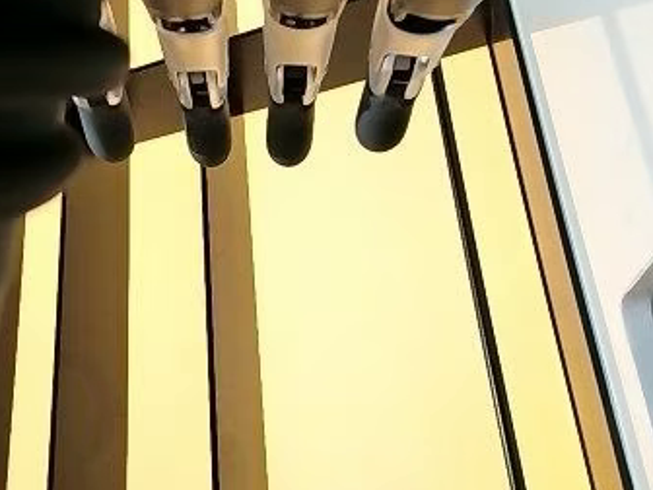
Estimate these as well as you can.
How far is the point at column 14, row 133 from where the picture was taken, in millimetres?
58 millimetres.
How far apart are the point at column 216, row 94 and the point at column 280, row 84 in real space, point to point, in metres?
0.017 metres.
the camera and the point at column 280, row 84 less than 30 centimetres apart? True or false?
True.
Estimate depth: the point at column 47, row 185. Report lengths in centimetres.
6.2 centimetres.
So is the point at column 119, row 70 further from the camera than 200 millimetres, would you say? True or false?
False.
